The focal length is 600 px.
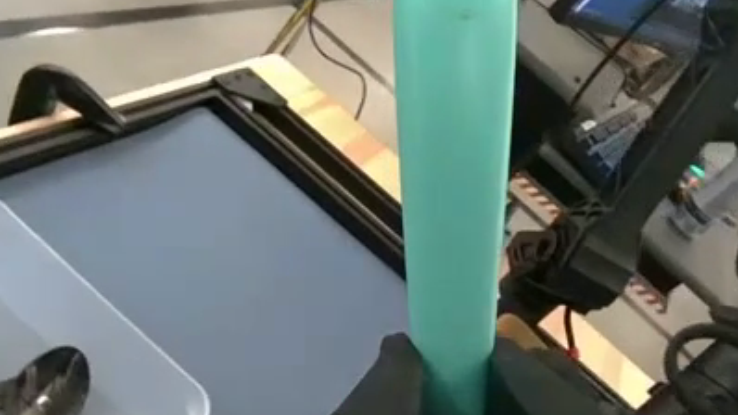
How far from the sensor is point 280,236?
1.796 ft

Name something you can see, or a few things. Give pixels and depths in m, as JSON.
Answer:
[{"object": "teal-green-handled utensil", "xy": [453, 143], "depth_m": 0.081}, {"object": "handle", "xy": [447, 393], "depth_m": 0.093}]

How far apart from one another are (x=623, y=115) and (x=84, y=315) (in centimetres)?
82.2

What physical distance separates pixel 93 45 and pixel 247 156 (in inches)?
70.12

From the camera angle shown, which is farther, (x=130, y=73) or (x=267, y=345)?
(x=130, y=73)

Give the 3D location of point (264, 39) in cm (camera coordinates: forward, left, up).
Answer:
(279.8, 46.7, 74.8)

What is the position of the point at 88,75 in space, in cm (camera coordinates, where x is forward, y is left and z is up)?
(198.6, 89.0, 41.6)

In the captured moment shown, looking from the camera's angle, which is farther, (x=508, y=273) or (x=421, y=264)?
(x=508, y=273)

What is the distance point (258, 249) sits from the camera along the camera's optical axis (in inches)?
20.51

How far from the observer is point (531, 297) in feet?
1.819

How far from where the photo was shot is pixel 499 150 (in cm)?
8.3

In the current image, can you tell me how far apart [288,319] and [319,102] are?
33.5cm

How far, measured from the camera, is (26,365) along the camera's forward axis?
0.336 metres

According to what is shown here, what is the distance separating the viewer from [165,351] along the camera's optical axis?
404 mm

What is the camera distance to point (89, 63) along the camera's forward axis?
6.649 feet

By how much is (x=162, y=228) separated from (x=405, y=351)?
0.420 meters

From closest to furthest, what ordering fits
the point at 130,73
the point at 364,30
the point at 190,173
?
the point at 190,173
the point at 130,73
the point at 364,30

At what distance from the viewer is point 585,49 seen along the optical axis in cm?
103.5
